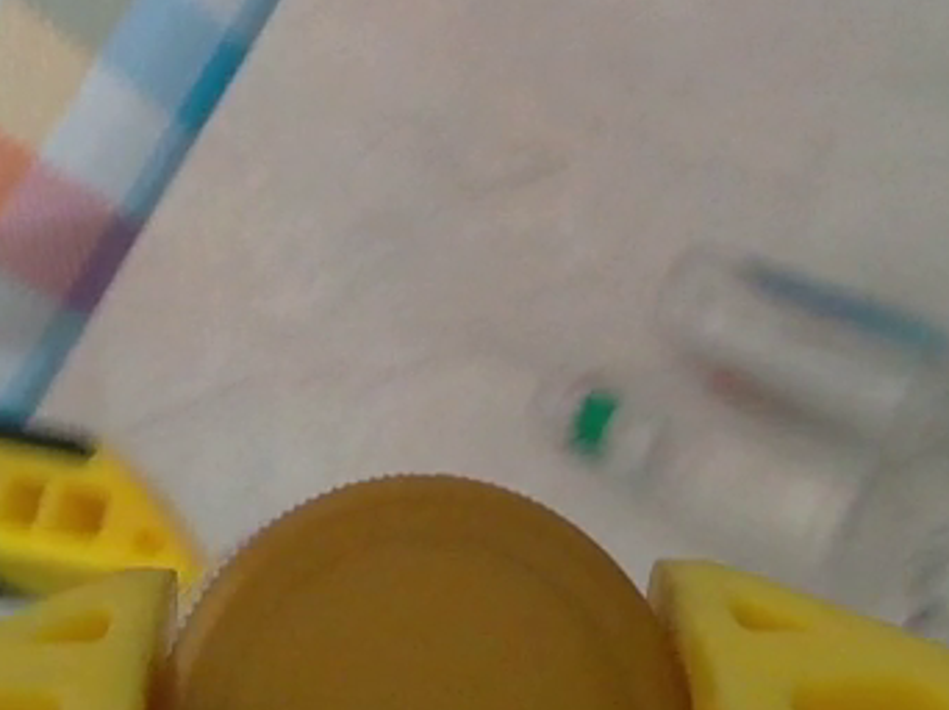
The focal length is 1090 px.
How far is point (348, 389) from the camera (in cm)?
63.7
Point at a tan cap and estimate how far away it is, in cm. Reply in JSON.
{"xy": [423, 686], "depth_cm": 8.0}
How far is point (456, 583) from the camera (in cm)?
8.3
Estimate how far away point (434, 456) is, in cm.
58.1
